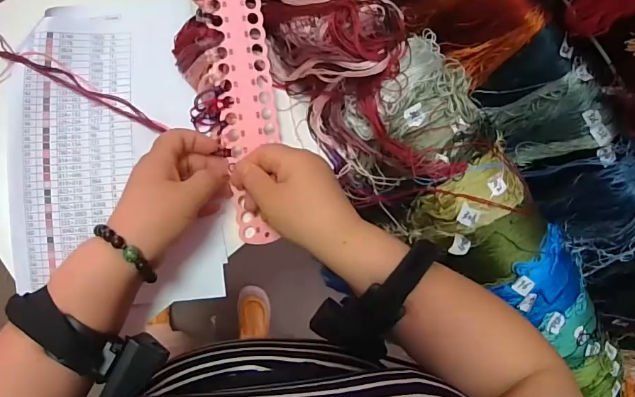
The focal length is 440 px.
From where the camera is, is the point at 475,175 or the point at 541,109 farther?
the point at 541,109

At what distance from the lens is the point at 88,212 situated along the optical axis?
37.5 cm

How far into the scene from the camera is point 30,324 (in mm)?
251

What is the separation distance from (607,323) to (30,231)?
0.770 metres

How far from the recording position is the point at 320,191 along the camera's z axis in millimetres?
349

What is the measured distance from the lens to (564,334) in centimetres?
41.8

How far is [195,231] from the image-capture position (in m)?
0.400

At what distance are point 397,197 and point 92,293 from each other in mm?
299

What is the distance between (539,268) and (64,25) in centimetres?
55.4

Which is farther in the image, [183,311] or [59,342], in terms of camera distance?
[183,311]

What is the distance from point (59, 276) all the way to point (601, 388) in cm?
60.2

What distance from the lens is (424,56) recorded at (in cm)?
40.0

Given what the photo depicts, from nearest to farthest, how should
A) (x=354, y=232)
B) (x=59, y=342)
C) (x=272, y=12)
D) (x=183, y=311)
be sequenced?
1. (x=59, y=342)
2. (x=354, y=232)
3. (x=272, y=12)
4. (x=183, y=311)

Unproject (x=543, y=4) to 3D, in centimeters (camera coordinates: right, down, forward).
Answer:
(25.5, -20.9, 40.1)

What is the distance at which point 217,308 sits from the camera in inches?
52.07

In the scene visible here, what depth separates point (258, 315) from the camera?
4.140ft

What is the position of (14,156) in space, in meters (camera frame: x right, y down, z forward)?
(-0.289, -0.037, 0.344)

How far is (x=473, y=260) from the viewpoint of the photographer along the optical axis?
0.421 metres

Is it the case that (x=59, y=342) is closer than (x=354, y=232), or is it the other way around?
(x=59, y=342)

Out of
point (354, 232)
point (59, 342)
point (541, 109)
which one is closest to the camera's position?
point (59, 342)

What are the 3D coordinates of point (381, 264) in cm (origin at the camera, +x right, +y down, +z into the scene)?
(5.0, 5.1, 33.4)

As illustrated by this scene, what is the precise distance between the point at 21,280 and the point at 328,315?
0.291 metres

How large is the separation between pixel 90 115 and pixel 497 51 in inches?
17.78
